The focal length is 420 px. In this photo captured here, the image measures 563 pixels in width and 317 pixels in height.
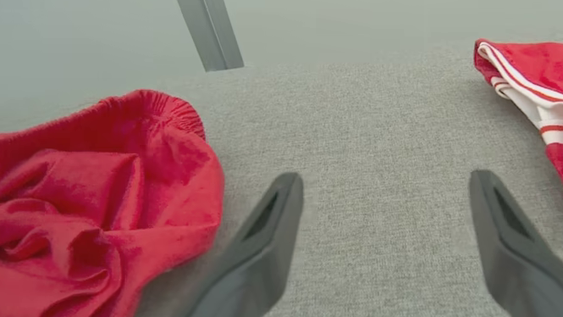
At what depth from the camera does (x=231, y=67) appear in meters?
0.768

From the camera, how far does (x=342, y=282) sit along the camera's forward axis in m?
0.193

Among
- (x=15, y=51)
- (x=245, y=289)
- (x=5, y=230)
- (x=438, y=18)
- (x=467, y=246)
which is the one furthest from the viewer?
(x=15, y=51)

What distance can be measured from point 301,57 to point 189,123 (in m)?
0.507

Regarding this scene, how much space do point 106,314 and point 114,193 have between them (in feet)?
0.238

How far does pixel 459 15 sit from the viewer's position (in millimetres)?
637

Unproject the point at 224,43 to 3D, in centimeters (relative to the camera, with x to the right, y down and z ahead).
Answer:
(-9.4, -19.6, 74.6)

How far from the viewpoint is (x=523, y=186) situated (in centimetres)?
20.6

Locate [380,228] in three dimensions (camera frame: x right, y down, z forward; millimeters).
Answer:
(51, 36, 210)

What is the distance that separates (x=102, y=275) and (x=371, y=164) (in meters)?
0.147

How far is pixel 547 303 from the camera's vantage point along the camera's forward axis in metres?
0.063

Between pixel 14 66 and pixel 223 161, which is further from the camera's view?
pixel 14 66

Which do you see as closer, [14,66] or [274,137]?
[274,137]

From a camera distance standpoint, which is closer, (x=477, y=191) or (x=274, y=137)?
(x=477, y=191)

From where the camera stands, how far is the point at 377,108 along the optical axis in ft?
0.982

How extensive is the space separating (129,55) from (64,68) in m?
0.128

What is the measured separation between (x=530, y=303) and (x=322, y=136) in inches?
8.86

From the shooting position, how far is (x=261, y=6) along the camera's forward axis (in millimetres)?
693

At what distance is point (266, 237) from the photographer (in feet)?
0.293

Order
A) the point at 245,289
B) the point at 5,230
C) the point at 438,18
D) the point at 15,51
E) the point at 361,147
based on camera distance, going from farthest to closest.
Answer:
the point at 15,51
the point at 438,18
the point at 361,147
the point at 5,230
the point at 245,289

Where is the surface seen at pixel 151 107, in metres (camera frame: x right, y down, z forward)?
(-0.075, -0.030, 0.267)

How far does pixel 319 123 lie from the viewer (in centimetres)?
30.0

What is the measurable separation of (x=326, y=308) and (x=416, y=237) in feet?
0.182
